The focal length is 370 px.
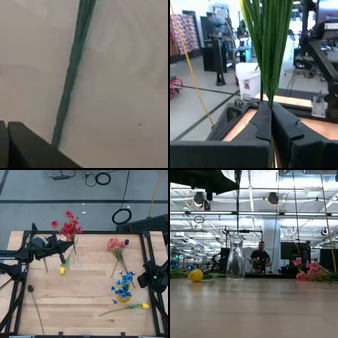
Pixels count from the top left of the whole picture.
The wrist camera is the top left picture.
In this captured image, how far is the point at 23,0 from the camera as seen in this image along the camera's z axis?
246 mm

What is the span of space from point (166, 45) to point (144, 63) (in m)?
0.016

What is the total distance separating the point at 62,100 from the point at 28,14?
6.1 cm

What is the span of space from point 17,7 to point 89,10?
46 mm

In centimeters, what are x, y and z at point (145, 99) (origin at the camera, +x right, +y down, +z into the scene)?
(3.4, 0.9, 23.9)

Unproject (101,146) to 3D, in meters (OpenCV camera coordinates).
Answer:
(0.009, 0.038, 0.239)

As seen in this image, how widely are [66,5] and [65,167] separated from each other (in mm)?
180

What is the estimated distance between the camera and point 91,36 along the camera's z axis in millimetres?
243

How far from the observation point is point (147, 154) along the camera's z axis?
23.8cm

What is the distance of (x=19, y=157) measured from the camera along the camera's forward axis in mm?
82

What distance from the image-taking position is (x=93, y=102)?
0.241 metres

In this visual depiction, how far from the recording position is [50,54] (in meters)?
0.243

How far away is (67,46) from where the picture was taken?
9.57 inches

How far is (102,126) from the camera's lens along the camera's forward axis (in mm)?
240

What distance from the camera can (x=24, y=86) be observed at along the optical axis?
24.3 centimetres

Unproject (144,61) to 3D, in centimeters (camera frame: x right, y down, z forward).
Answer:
(3.4, -1.4, 24.0)
